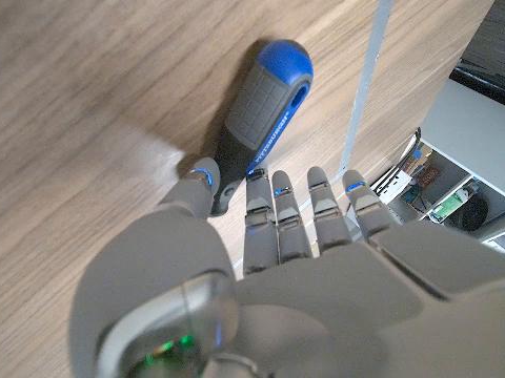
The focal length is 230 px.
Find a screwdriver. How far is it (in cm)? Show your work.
Location: (263, 105)
Edges: (227, 113), (276, 139)
Size in pixels = sqrt((276 - 227)**2 + (139 - 113)**2) = 55 px
Physical size ~ 3.2 cm
Distance = focal length * physical size / size in pixels = 230 * 3.2 / 55 = 13.4 cm
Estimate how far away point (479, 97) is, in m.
1.351
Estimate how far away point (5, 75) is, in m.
0.080
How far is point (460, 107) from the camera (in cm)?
134.9
